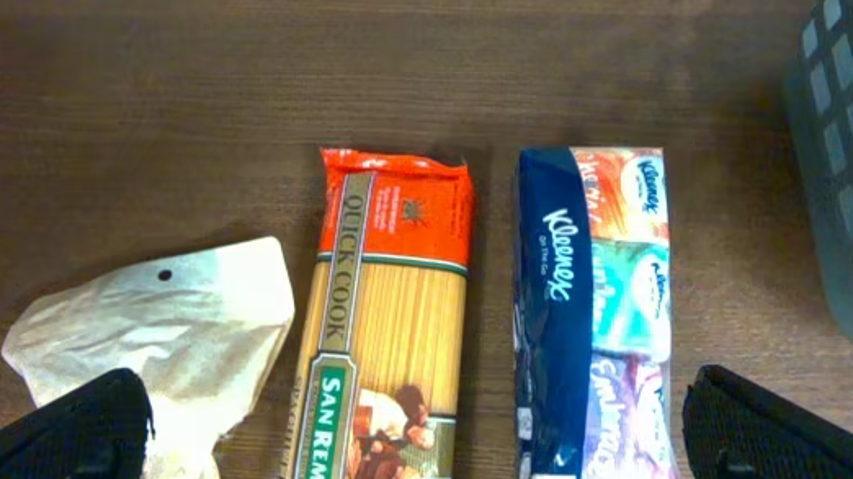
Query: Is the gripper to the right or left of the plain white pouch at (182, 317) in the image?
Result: right
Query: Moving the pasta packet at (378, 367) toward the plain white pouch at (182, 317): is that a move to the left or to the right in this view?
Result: left
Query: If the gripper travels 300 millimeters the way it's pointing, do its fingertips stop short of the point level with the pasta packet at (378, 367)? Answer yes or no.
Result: no
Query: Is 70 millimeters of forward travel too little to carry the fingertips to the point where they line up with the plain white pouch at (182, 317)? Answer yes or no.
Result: yes
